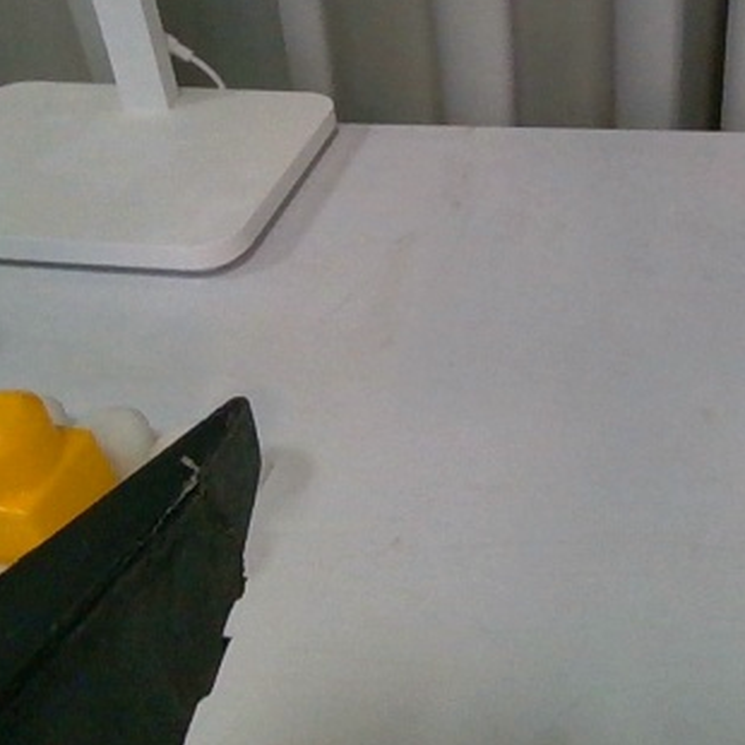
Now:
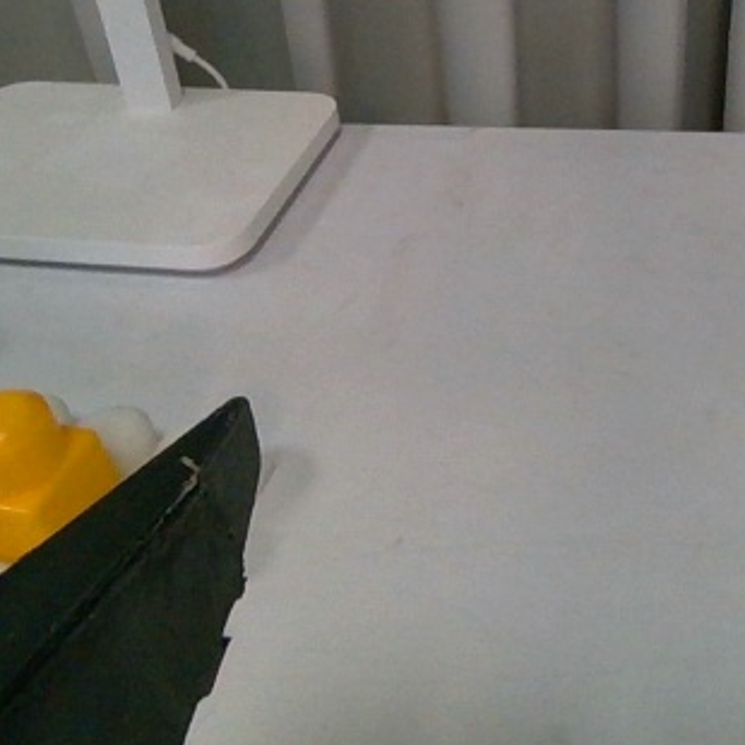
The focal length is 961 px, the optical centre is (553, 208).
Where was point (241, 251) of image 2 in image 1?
[238, 251]
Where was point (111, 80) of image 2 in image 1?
[108, 80]
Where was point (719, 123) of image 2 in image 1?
[717, 123]
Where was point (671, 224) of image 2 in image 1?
[669, 224]
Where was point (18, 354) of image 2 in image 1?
[14, 355]
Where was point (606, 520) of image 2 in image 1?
[604, 519]
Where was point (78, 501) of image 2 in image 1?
[74, 501]
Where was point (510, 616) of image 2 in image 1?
[508, 616]
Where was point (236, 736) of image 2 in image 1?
[233, 737]
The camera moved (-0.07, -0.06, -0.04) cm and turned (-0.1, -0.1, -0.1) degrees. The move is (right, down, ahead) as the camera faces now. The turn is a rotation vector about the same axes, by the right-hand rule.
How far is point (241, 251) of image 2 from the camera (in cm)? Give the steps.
Match in image 1: (238, 251)
Lens distortion: small
With the camera's turn undone = (238, 251) rotated by (0.1, 0.1, 0.1) degrees = (240, 249)
Parallax in y = 249 − 251 = -2 px, too small to triangulate
Depth ≈ 42.5 cm
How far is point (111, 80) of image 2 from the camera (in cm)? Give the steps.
Match in image 1: (108, 80)
Lens distortion: small
With the camera's turn undone = (108, 80) rotated by (0.1, 0.1, 0.1) degrees = (110, 78)
Parallax in y = 78 − 80 = -2 px, too small to triangulate
Depth ≈ 58.9 cm
